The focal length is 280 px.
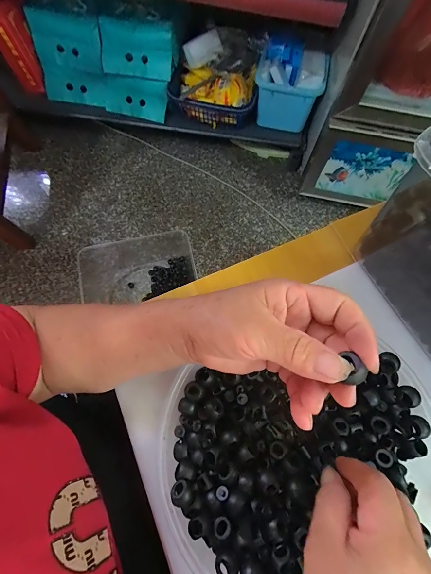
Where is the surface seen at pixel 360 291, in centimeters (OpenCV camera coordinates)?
(16.3, 0.5, 31.9)

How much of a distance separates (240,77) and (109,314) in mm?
988

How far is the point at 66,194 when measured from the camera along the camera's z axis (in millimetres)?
1070

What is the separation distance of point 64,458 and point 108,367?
2.73 inches

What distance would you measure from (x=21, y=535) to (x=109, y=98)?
1194 mm

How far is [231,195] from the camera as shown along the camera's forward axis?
3.413 feet

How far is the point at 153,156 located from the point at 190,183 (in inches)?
8.48

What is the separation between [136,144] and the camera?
113.0cm

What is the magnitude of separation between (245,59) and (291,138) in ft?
0.950

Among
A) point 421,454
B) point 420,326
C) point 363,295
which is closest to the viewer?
point 421,454

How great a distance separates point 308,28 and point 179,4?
0.412 meters

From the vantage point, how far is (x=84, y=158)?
3.745ft

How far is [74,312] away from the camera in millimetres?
263

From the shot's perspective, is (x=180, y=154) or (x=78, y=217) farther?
(x=180, y=154)

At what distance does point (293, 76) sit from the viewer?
39.24 inches

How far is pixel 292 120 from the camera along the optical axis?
0.939 meters

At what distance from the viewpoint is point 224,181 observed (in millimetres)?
1070

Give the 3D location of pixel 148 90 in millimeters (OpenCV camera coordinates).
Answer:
(-227, -668, 961)

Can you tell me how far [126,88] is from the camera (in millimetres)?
968

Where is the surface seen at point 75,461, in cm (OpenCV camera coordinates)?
(-10.2, 12.7, 20.5)

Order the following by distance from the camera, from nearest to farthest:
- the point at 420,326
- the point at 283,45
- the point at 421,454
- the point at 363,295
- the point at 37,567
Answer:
the point at 37,567 → the point at 421,454 → the point at 420,326 → the point at 363,295 → the point at 283,45

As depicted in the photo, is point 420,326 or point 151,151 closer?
point 420,326

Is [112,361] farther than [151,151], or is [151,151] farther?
[151,151]
